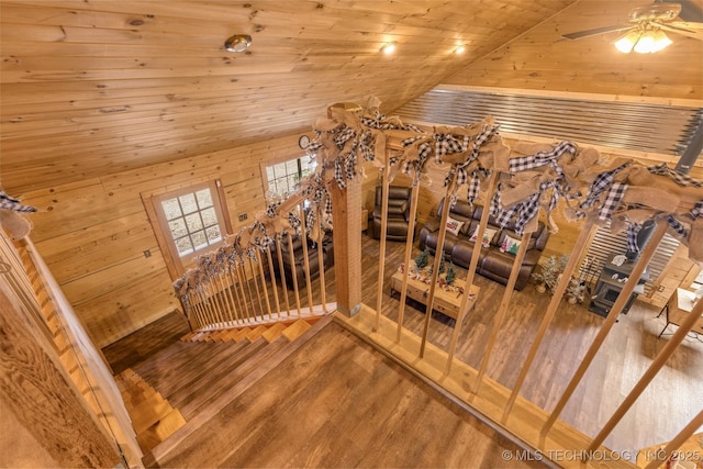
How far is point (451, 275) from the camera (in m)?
4.36
